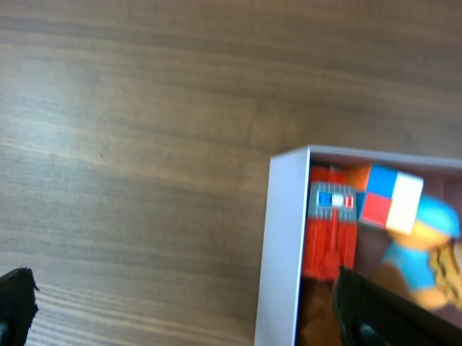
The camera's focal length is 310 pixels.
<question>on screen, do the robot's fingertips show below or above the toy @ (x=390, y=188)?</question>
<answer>below</answer>
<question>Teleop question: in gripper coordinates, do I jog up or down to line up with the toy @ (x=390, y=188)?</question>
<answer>down</answer>
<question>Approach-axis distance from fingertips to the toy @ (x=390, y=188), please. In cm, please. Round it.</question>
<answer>17 cm</answer>
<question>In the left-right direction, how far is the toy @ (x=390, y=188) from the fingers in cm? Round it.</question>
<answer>right by 18 cm</answer>
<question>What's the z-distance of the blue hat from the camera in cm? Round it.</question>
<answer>27 cm</answer>
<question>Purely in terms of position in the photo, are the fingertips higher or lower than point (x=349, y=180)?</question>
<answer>lower</answer>
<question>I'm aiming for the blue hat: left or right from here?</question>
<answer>right</answer>
